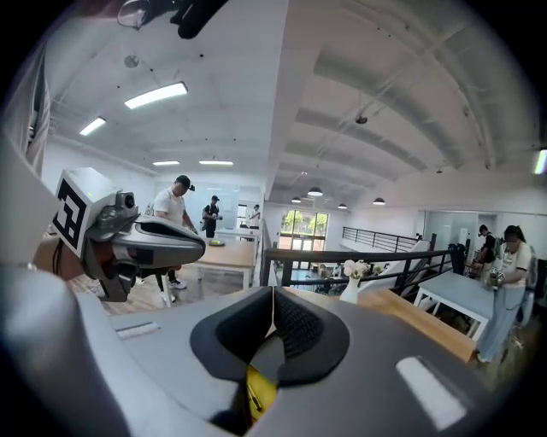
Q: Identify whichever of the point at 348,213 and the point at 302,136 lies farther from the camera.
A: The point at 348,213.
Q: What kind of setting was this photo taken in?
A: An indoor workspace with a railing
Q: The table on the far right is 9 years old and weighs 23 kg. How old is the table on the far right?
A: 9 years old
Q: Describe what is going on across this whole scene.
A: A wide fisheye view shows a bright, white-walled room with several people standing at tables. A gripper with dark pads is in the foreground with something yellow between them, and another device with a patterned marker is on the left. A black railing runs across the middle, with windows beyond it.
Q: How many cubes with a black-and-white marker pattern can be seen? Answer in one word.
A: One
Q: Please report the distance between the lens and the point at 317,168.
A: 5.36 metres.
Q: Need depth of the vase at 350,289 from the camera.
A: 0.59 metres.
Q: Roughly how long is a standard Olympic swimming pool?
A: An Olympic swimming pool is 50 metres long.
